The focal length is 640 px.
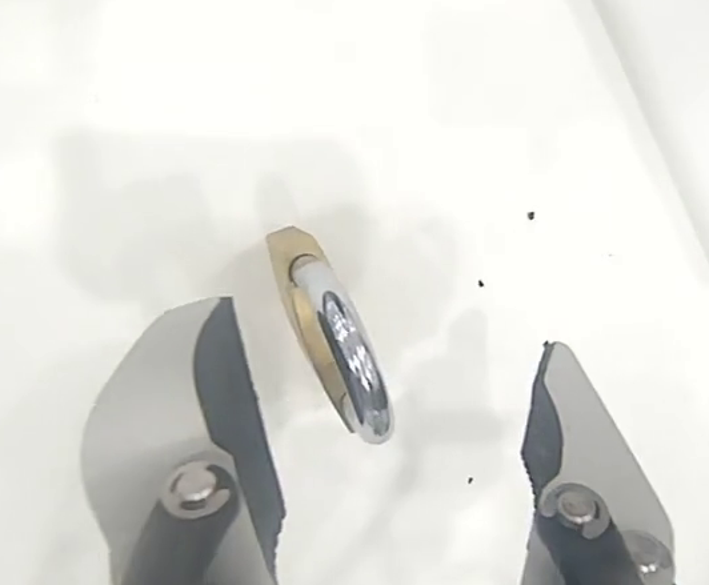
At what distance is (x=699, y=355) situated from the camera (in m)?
0.20

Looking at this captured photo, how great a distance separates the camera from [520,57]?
169mm

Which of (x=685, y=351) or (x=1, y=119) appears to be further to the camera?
(x=685, y=351)

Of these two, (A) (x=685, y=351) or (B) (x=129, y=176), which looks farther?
(A) (x=685, y=351)

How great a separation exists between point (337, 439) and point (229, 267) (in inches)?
2.20

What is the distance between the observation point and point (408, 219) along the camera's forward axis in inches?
6.76

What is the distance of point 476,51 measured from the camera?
0.17 meters

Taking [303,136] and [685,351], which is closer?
[303,136]

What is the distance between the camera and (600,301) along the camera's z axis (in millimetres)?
186

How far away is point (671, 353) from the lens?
0.636ft

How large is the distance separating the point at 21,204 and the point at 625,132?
157 millimetres

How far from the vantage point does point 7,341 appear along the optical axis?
16.0 cm

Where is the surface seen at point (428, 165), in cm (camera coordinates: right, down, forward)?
(2.0, -3.3, 17.0)

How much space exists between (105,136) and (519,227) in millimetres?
107

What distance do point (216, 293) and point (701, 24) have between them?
0.15 meters

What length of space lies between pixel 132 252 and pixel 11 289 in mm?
29

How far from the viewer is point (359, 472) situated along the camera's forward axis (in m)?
0.18

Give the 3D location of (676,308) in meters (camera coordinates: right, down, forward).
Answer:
(0.101, 0.004, 0.191)

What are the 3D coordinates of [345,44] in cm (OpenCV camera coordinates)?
(-0.2, -6.0, 16.2)

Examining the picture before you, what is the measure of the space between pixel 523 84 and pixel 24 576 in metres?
0.19

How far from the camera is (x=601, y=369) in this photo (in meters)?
0.19
